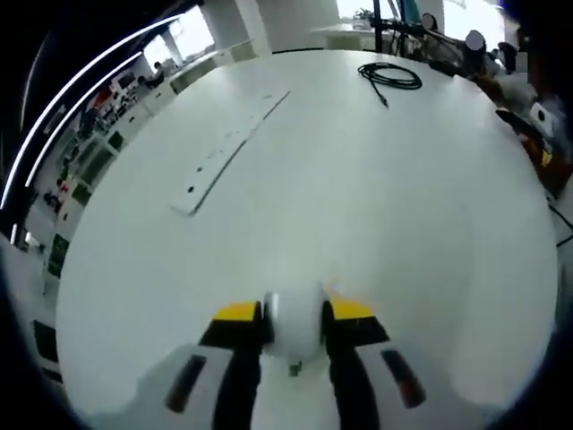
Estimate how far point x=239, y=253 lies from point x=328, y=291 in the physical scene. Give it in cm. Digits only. 8.7
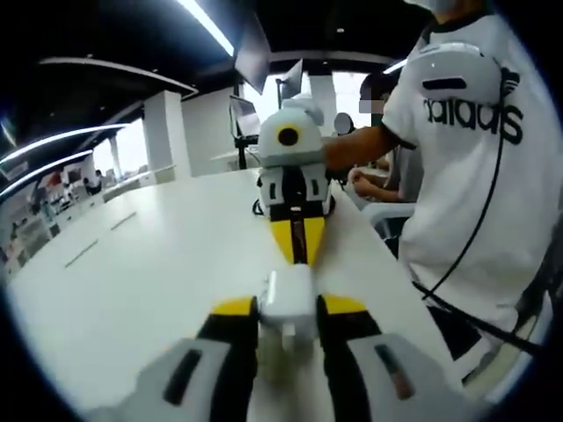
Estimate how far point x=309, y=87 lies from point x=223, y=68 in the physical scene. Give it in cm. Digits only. 244.6
